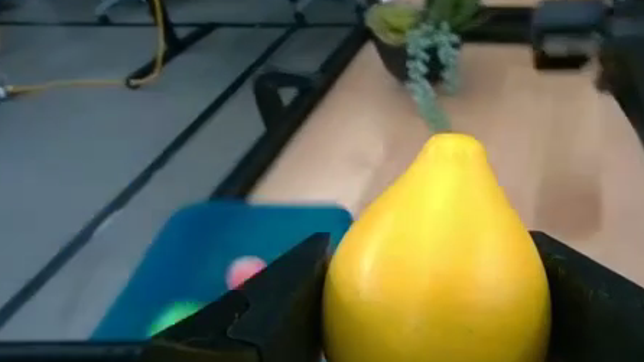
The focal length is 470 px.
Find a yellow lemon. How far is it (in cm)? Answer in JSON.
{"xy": [436, 292], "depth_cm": 7.5}
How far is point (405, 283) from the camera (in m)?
0.077
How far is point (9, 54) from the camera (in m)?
3.170
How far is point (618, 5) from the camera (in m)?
0.231
